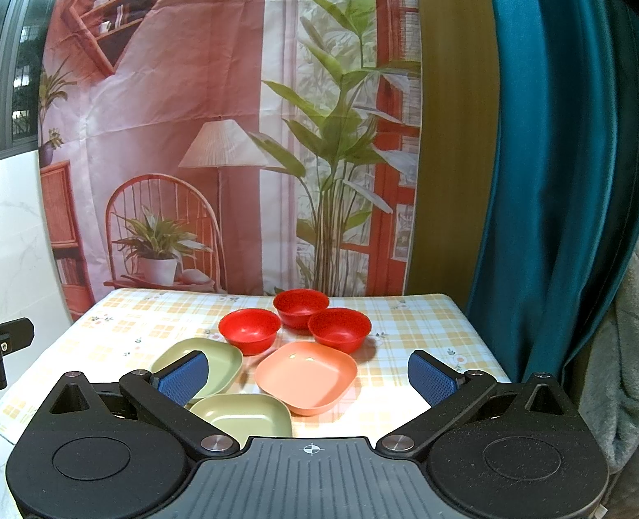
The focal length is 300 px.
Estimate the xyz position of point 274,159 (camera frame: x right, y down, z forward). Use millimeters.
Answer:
(-112, -257, 751)

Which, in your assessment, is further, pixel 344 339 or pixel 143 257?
pixel 143 257

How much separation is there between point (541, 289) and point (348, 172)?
52.2 cm

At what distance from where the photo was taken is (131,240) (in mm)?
848

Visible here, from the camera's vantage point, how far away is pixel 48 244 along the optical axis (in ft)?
2.840

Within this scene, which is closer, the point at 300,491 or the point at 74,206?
the point at 300,491

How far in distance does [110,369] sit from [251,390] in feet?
0.986

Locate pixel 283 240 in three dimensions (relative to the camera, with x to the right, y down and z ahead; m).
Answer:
(-0.098, -0.052, 0.833)

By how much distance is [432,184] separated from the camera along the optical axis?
763 mm

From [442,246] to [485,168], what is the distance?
0.871 ft

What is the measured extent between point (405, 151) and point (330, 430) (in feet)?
2.131

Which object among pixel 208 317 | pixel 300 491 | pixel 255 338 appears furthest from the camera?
pixel 208 317

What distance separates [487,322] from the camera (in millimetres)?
649

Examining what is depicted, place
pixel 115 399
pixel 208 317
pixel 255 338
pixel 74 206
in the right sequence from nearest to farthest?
1. pixel 115 399
2. pixel 255 338
3. pixel 208 317
4. pixel 74 206

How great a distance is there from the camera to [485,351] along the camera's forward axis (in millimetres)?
564

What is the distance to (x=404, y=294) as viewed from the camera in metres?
0.867

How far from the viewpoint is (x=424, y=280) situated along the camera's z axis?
85.9 cm

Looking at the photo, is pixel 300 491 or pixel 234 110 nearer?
pixel 300 491

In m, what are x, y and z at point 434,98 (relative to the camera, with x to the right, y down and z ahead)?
(0.298, -0.423, 0.684)

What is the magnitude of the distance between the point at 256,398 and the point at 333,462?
16.14 inches

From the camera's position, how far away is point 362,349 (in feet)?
1.922

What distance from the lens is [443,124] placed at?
2.330 ft

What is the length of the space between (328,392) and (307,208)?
1.577ft
